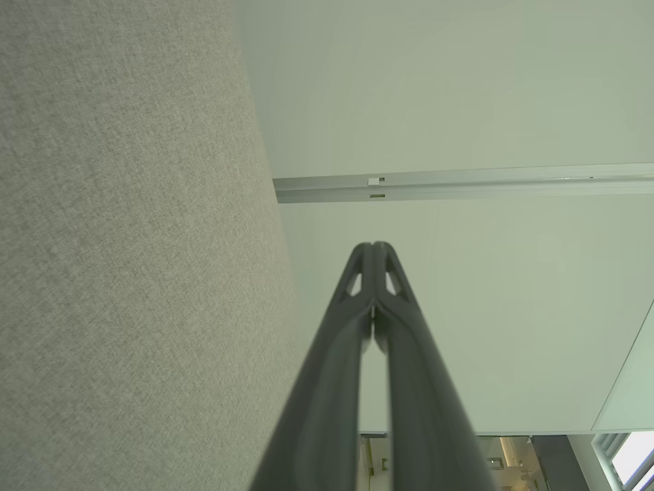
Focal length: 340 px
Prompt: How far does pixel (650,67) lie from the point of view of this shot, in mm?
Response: 501 mm

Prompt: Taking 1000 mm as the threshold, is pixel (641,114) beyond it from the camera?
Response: Nope

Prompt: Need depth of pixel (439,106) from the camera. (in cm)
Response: 61.2 cm

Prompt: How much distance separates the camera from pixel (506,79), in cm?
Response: 55.4 cm

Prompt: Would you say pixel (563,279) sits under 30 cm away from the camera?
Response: Nope

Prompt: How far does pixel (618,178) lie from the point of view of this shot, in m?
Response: 0.617 m

